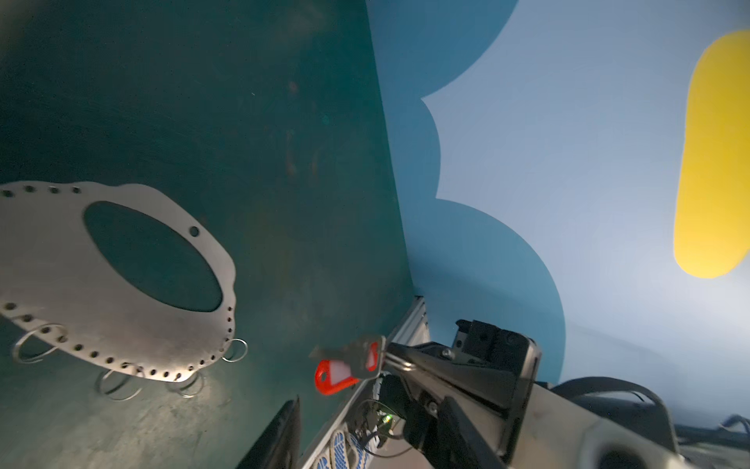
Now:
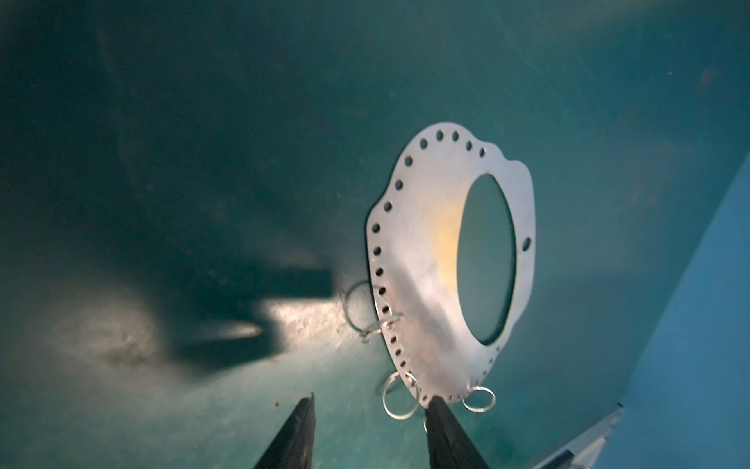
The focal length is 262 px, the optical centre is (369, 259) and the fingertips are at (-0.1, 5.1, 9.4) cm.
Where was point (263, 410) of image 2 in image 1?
out of view
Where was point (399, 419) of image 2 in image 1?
[135, 397]
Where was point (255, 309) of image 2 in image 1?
out of view
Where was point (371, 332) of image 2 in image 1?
[42, 353]
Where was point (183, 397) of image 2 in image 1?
out of view
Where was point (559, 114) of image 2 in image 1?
[150, 144]
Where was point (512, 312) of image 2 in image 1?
[221, 279]
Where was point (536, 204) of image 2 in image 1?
[181, 203]
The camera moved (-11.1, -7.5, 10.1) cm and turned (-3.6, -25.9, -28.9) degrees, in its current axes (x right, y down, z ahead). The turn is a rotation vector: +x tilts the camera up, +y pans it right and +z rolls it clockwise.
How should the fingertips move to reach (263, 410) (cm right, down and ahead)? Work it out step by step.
In image 1: out of view, so can't triangulate
Estimated depth ≈ 11.3 cm
Right of the camera ≈ -4.6 cm
Down from the camera ≈ 6.0 cm
Offset = (right, down, depth) - fingertips = (-4.6, 6.0, 11.3) - (-0.1, 5.1, 9.4) = (-4.5, 0.9, 1.9) cm
Between the fingers? maybe
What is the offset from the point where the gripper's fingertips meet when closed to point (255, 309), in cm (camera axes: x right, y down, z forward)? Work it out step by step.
In image 1: out of view, so can't triangulate
Estimated depth ≈ 9.7 cm
Right of the camera ≈ -4.2 cm
Down from the camera ≈ 1.7 cm
Offset = (right, down, depth) - fingertips = (-4.2, 1.7, 9.7) - (-0.1, 5.1, 9.4) = (-4.1, -3.4, 0.3) cm
Between the fingers? no
